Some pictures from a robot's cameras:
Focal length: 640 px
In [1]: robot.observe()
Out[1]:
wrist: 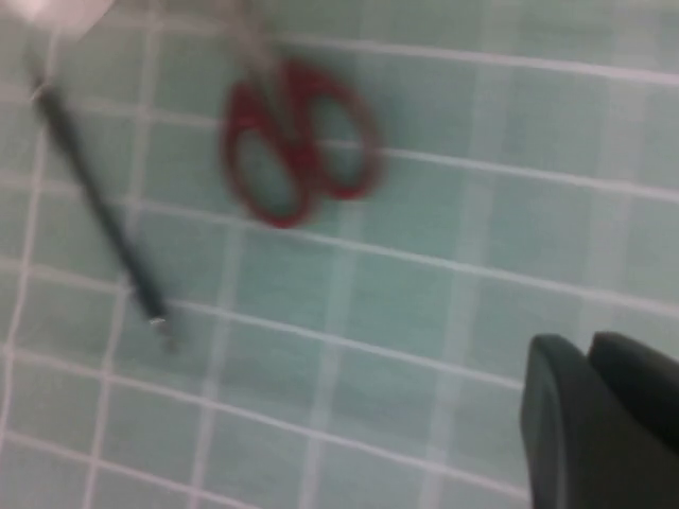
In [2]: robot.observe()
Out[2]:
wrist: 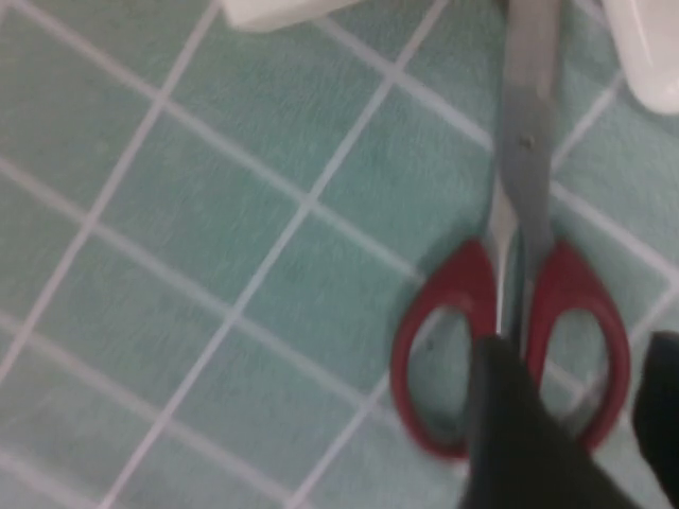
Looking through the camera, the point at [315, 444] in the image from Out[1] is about 27 cm away.
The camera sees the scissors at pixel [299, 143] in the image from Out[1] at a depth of 26 cm.
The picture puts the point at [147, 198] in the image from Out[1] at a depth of 28 cm.
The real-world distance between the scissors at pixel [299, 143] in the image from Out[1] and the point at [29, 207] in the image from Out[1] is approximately 13 cm.
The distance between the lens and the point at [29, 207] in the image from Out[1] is 29 cm.
